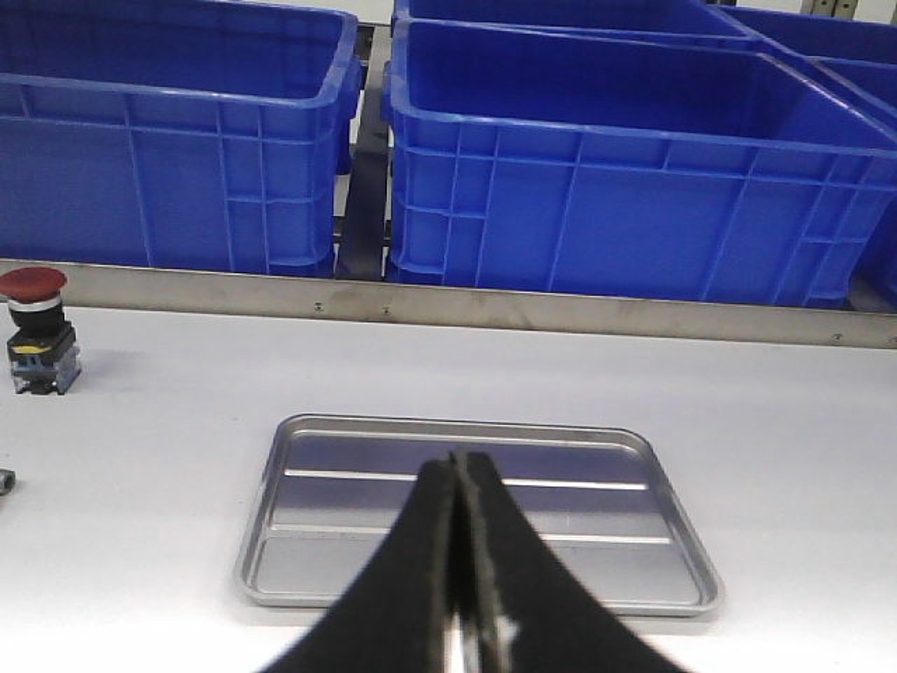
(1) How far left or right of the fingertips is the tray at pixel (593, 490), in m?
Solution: right: 0.083
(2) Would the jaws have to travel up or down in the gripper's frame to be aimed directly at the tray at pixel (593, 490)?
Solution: down
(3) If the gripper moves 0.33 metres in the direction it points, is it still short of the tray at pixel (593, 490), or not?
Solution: no
